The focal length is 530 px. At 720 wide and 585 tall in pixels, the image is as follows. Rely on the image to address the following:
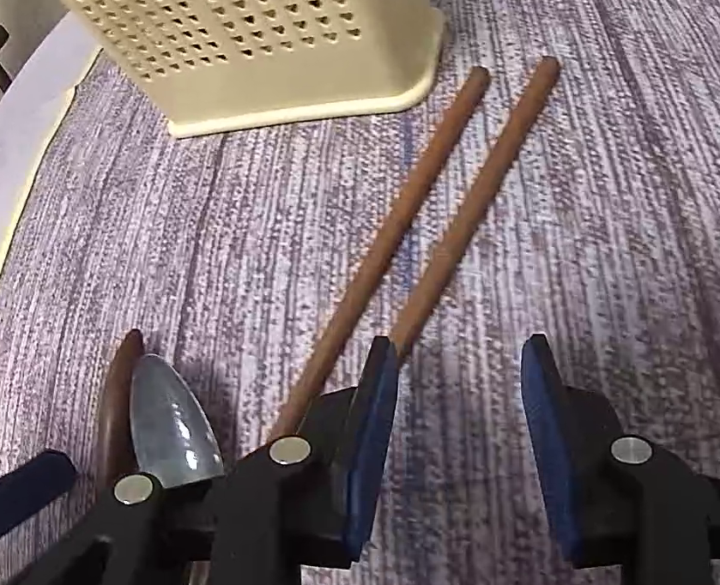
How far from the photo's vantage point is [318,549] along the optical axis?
0.238ft

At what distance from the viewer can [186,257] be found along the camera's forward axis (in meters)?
0.197

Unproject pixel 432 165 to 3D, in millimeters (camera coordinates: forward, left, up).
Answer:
(167, -23, 41)

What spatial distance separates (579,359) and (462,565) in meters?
0.061

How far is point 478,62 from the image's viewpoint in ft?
0.609

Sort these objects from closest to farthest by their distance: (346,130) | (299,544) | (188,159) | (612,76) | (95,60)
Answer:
(299,544), (612,76), (346,130), (188,159), (95,60)

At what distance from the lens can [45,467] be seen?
0.162 m

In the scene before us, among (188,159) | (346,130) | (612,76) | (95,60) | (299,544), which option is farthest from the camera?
(95,60)

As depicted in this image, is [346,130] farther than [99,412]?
Yes

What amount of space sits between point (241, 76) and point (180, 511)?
16.5 cm

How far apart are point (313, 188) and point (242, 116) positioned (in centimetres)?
5.7

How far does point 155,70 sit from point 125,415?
0.136m

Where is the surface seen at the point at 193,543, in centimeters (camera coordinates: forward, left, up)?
(7.5, 2.8, -4.0)

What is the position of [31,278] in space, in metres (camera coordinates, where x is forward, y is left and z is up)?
(0.238, 0.174, 0.001)

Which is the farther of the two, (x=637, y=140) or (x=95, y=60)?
(x=95, y=60)

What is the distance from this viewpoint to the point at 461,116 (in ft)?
0.564

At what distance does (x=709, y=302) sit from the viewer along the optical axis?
0.118 meters

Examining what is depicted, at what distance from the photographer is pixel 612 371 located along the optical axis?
123 millimetres

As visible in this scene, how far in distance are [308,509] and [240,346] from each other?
0.100 m

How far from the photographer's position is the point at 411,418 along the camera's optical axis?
0.456 feet

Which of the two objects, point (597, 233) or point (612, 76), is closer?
point (597, 233)

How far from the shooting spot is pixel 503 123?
16.8cm

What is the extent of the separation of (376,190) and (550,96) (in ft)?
0.228
